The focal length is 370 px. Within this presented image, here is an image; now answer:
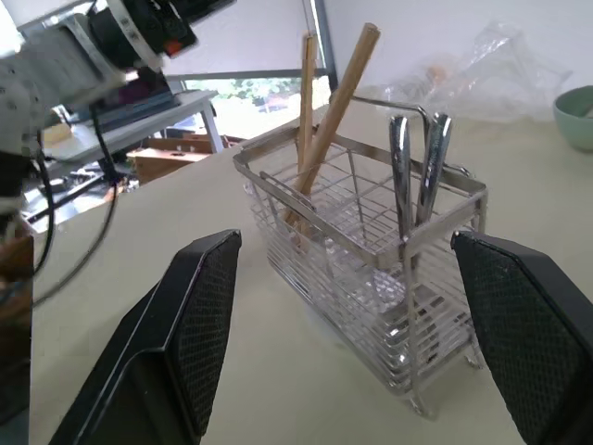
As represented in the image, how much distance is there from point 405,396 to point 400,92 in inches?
21.86

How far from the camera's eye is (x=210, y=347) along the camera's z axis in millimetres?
73

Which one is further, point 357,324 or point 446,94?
point 446,94

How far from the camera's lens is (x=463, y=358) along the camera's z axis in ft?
0.880

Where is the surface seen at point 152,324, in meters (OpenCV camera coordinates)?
(-0.023, 0.017, 0.060)

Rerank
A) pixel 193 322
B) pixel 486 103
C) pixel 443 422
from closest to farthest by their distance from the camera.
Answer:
pixel 193 322
pixel 443 422
pixel 486 103

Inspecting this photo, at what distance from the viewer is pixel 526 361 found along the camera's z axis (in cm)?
6.8

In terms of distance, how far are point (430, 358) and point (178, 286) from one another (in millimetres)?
225

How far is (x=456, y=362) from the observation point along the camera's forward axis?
0.828 ft

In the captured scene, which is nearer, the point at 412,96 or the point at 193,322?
the point at 193,322

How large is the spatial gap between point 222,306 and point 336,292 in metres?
0.206

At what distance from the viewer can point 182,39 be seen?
0.277 m

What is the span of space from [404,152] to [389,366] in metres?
0.145

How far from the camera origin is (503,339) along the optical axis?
2.96 inches

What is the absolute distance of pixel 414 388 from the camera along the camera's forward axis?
24.3cm

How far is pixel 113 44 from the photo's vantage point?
26.7 centimetres

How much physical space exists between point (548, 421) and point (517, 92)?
60.3 cm

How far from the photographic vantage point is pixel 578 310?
0.061 m

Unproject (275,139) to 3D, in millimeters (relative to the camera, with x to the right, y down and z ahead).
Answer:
(-14, -72, 321)

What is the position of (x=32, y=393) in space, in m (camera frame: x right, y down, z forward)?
(-0.250, 0.166, 0.350)

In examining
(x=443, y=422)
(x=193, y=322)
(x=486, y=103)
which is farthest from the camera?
(x=486, y=103)

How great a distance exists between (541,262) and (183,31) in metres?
0.284

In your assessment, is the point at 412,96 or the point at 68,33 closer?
the point at 68,33
